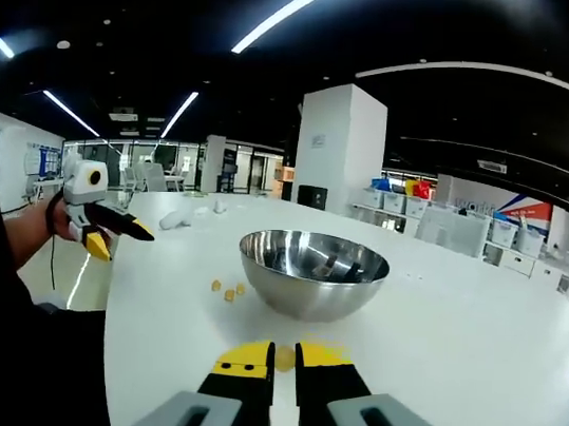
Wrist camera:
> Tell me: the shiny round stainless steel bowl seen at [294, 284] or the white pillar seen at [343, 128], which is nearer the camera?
The shiny round stainless steel bowl
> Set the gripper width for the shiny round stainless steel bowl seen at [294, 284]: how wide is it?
0.15 metres
